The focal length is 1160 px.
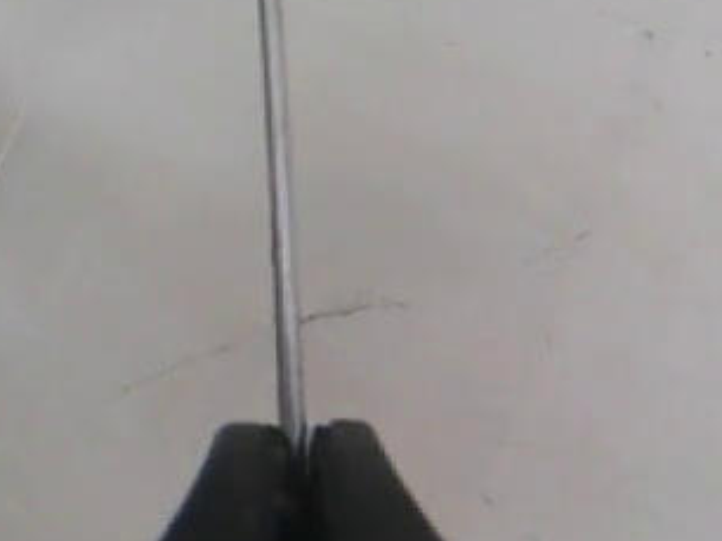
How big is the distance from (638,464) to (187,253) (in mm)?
248

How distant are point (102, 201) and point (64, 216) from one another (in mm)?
40

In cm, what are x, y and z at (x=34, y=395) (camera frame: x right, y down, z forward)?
(-15.8, 6.0, 55.9)

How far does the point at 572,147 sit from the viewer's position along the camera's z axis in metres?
0.344

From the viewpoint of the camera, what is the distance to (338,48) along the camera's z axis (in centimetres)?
45.6

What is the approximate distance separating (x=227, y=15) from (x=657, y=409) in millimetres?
318

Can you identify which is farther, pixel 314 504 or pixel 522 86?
pixel 522 86

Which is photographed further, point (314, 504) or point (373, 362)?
point (373, 362)

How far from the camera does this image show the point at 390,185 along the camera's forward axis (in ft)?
1.321

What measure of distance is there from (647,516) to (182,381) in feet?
0.728

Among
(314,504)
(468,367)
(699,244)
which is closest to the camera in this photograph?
(314,504)

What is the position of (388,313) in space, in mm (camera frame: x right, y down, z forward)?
(9, 14, 381)

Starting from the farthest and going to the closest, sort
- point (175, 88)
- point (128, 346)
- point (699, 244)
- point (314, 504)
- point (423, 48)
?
point (175, 88) → point (128, 346) → point (423, 48) → point (699, 244) → point (314, 504)

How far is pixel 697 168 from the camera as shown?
308mm

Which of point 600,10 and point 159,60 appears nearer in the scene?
point 600,10

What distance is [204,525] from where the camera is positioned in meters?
0.094

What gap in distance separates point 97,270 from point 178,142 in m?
0.075

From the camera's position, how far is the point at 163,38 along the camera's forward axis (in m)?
0.584

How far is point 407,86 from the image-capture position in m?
0.414

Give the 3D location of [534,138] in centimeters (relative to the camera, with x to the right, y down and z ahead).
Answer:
(5.3, -4.0, 35.7)

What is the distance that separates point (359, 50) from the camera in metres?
0.444

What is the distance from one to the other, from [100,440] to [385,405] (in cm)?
17.6

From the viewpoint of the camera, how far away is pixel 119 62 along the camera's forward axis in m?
0.618
